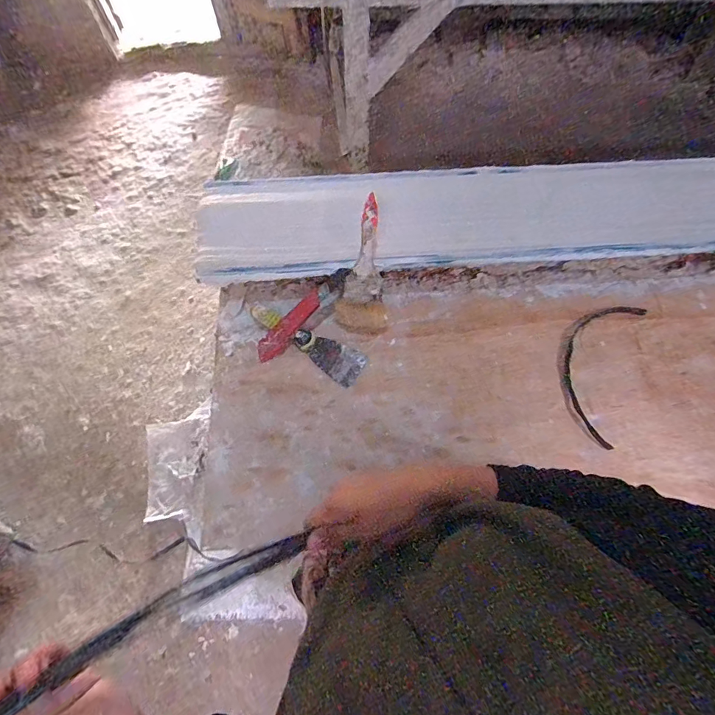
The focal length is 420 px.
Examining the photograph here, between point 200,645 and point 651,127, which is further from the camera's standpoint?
point 651,127

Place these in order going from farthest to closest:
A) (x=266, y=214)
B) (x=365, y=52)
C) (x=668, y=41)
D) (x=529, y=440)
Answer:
(x=668, y=41) > (x=365, y=52) > (x=266, y=214) > (x=529, y=440)

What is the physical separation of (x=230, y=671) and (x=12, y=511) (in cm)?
85.4

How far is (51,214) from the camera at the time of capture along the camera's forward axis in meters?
1.756

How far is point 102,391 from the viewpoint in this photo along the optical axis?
1.474 m

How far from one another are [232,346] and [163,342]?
1.026 meters

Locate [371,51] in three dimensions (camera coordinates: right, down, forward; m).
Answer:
(0.043, -0.914, 1.255)

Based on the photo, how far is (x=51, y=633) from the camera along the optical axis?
1.228 metres

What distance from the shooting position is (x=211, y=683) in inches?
45.52

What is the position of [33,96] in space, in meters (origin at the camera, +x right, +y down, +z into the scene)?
(-1.476, -1.187, 1.915)

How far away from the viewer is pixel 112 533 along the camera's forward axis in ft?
4.319

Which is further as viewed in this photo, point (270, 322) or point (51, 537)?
point (51, 537)

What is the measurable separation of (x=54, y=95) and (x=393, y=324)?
2264 mm

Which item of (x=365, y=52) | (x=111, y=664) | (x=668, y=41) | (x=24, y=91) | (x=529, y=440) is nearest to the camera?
(x=529, y=440)

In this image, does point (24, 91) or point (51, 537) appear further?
point (24, 91)

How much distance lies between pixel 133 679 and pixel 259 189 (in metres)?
1.292

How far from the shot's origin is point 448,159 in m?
1.675

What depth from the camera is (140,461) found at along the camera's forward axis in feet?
4.536

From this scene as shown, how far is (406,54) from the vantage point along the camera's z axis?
126.2 cm

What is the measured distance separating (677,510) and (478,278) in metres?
0.431

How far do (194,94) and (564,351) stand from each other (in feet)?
7.061

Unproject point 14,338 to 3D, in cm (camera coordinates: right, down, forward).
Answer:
(-127.0, -7.0, 155.5)

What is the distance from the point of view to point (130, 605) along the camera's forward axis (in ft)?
4.051
